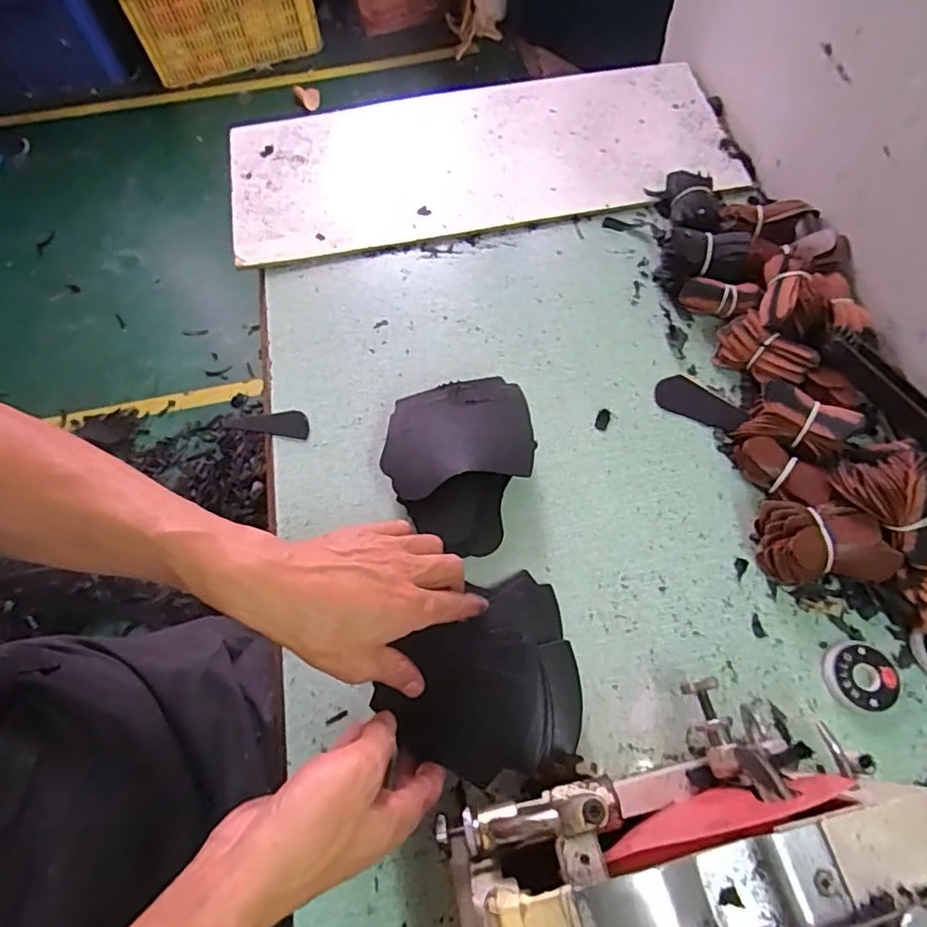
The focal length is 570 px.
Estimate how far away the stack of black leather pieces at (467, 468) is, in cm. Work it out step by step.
Opposite edges: (461, 382), (461, 558)
Actual span ≈ 14.6 cm
Span in pixels = 558 − 382 = 176 px
Depth = focal length × actual span ÷ span in pixels = 570 × 14.6 ÷ 176 = 47.3 cm
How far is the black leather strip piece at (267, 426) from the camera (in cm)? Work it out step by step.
Opposite edges: (226, 420), (310, 432)
Actual span ≈ 7.7 cm
Span in pixels = √((310 − 226)² + (432 − 420)²) = 85 px
Depth = focal length × actual span ÷ span in pixels = 570 × 7.7 ÷ 85 = 51.6 cm
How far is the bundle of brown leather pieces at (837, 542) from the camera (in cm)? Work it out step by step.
Opposite edges: (752, 539), (902, 554)
Actual span ≈ 11.7 cm
Span in pixels = √((902 − 752)² + (554 − 539)²) = 151 px
Depth = focal length × actual span ÷ span in pixels = 570 × 11.7 ÷ 151 = 44.2 cm
